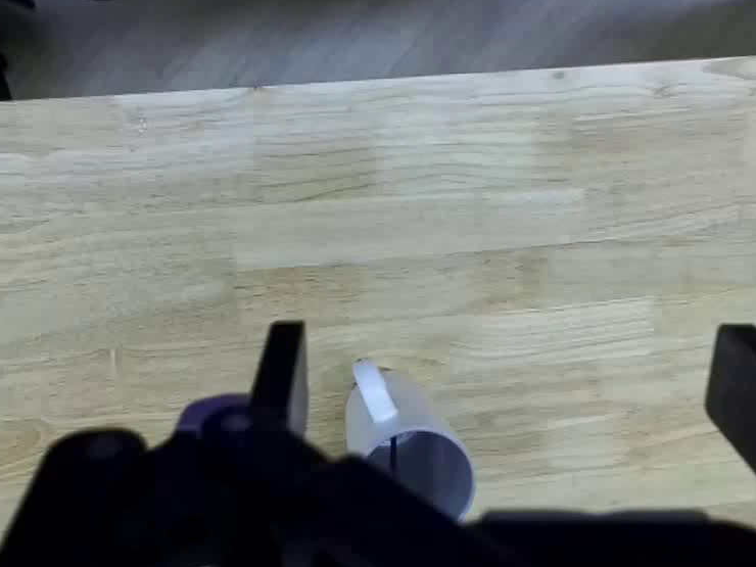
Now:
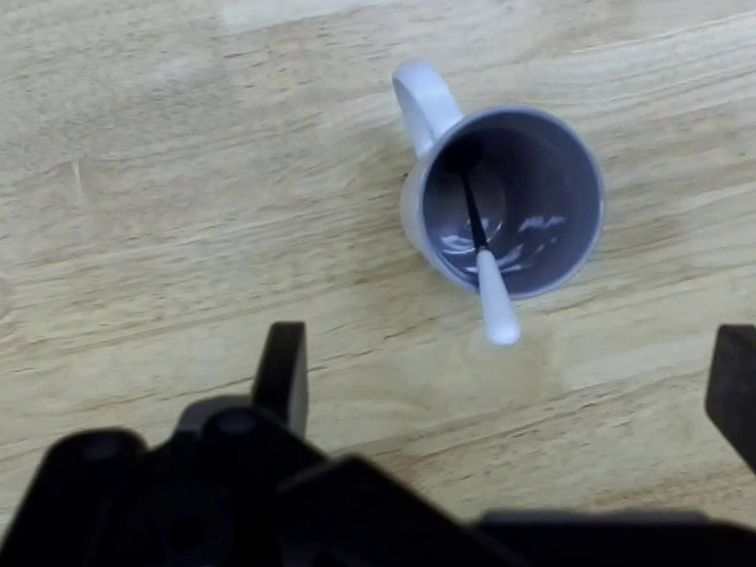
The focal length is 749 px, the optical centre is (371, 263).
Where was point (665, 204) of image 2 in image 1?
[537, 423]
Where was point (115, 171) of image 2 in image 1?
[142, 358]
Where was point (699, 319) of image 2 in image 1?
[546, 501]
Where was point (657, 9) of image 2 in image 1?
[557, 289]
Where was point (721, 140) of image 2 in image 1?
[585, 384]
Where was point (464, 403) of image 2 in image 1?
hidden
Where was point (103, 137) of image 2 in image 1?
[136, 333]
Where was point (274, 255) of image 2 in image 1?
hidden
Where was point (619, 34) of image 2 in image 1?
[526, 303]
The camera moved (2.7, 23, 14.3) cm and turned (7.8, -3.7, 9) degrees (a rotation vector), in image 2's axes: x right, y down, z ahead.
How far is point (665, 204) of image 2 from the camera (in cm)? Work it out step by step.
Match in image 1: (537, 423)
Lens distortion: small
With the camera's turn undone = (537, 423) rotated by (-7.8, 3.7, -9) degrees = (628, 503)
Disparity in y = 503 − 204 = 299 px
Pixels from centre = 503 − 263 = 240 px
Depth = (focal length × move down − pixels from centre × move ahead) ÷ disparity = (749 × 23 − 240 × 14.3) ÷ 299 = (17227 − 3432) ÷ 299 = 13795 ÷ 299 = 46.1 cm
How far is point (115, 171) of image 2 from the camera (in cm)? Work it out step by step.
Match in image 1: (142, 358)
Lens distortion: small
With the camera's turn undone = (142, 358) rotated by (-7.8, 3.7, -9) degrees = (214, 493)
Disparity in y = 493 − 171 = 322 px
Pixels from centre = 493 − 263 = 230 px
Depth = (focal length × move down − pixels from centre × move ahead) ÷ disparity = (749 × 23 − 230 × 14.3) ÷ 322 = (17227 − 3289) ÷ 322 = 13938 ÷ 322 = 43.3 cm
